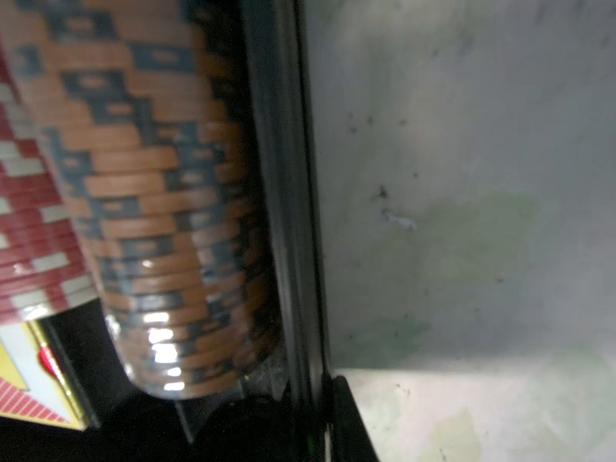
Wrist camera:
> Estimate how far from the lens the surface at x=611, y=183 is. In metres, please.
Somewhere near 0.071 m.
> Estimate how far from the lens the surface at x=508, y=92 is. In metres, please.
Somewhere near 0.070 m.
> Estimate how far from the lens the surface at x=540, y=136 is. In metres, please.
Somewhere near 0.071 m.
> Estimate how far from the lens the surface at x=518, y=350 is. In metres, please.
Somewhere near 0.092 m.
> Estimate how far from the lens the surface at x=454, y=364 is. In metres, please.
Somewhere near 0.098 m.
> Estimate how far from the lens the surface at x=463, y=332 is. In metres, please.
Somewhere near 0.093 m.
